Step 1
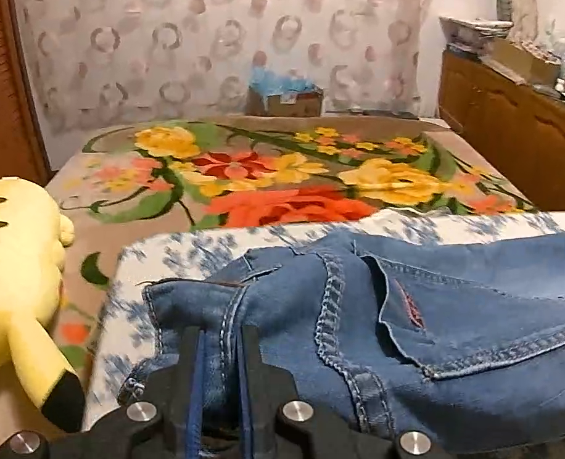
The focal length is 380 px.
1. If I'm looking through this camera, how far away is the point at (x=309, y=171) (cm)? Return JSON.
{"answer_cm": 106.0}
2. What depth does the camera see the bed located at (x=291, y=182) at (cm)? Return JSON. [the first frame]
{"answer_cm": 99.6}
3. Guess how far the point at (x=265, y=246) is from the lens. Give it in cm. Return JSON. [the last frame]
{"answer_cm": 36.1}
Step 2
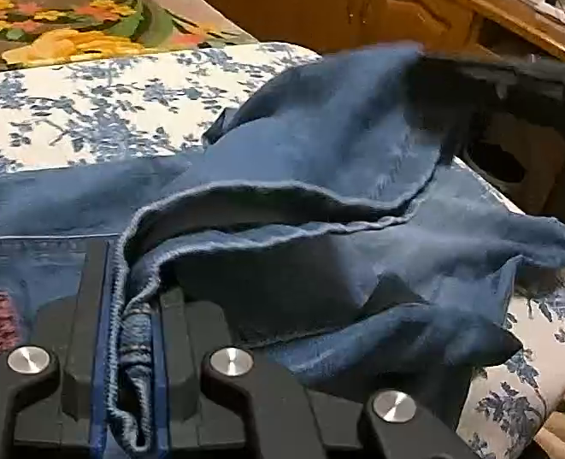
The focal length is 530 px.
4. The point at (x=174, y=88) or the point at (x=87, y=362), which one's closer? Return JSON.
{"answer": "point at (x=87, y=362)"}
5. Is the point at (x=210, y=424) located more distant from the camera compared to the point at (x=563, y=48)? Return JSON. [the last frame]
{"answer": false}
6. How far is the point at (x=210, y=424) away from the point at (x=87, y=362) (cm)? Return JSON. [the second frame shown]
{"answer_cm": 2.3}
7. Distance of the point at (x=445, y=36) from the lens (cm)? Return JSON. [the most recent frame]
{"answer_cm": 137.8}
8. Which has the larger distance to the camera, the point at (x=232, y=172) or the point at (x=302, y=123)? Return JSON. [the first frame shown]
{"answer": "point at (x=302, y=123)"}
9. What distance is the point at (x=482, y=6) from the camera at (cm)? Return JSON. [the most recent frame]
{"answer_cm": 127.6}
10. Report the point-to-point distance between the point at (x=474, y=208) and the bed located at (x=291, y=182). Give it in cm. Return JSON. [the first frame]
{"answer_cm": 51.2}
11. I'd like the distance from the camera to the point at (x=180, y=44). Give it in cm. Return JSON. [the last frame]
{"answer_cm": 116.7}
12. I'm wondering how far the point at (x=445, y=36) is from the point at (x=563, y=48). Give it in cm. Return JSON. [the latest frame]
{"answer_cm": 35.8}
